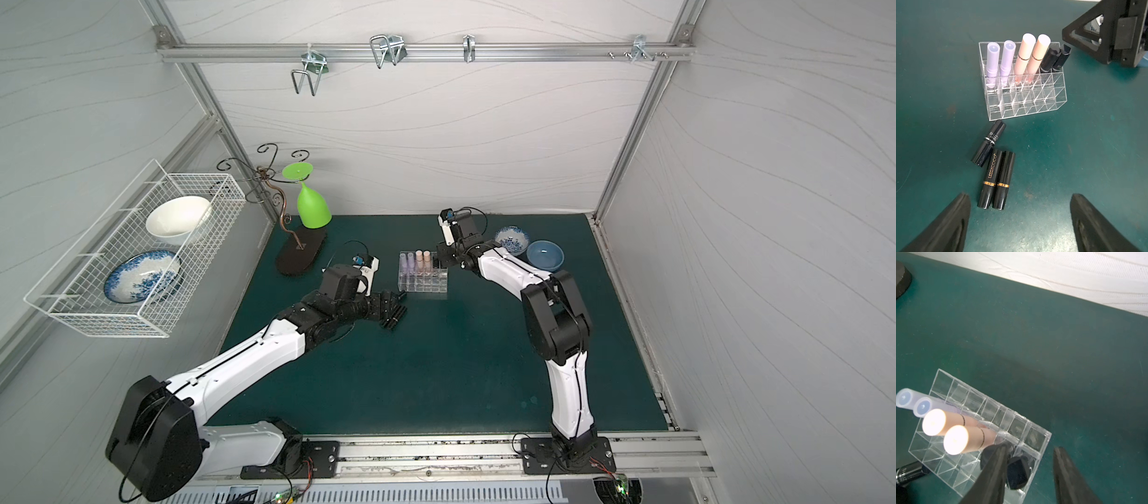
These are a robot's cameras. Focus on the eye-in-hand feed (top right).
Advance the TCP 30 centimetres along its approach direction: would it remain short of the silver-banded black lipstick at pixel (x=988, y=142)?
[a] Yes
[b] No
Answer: b
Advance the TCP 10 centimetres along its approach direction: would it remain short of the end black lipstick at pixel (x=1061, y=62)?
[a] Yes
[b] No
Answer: a
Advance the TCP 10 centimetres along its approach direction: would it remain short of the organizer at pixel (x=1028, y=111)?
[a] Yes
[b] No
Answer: a
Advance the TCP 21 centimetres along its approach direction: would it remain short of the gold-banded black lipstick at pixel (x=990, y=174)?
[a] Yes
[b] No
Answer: b
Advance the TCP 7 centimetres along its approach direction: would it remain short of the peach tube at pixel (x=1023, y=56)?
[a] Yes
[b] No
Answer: a
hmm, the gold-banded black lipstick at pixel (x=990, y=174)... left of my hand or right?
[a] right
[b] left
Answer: b
